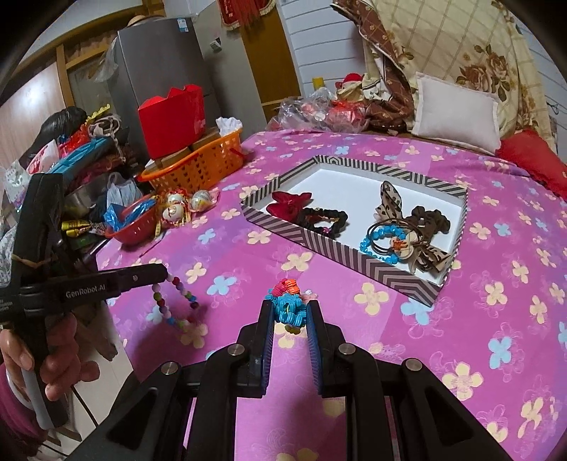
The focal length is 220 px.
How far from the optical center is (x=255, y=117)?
140.0cm

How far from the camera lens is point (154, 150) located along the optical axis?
455mm

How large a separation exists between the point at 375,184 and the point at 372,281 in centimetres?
23.1

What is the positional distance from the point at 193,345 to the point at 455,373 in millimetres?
280

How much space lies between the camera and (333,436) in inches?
5.05

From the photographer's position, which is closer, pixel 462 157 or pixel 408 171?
pixel 408 171

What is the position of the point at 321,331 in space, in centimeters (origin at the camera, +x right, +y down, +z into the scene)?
(1.5, 3.3, 8.5)

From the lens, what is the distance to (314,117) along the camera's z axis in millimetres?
898

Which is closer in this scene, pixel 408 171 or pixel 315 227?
pixel 315 227

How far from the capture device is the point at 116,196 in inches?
35.33

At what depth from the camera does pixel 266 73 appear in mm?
1082

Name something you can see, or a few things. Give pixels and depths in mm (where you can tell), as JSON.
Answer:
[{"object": "coiled rubber-band bracelet", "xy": [289, 307]}, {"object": "striped box", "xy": [330, 248], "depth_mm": 258}]

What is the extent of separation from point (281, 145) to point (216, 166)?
25.9cm

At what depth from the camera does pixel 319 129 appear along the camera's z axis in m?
0.816

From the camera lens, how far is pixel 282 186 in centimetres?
42.2

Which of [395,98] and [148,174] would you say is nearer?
[148,174]

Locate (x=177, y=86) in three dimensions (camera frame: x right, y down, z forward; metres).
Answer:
(-0.671, -1.028, 0.943)

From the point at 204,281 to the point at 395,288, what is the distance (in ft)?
0.828
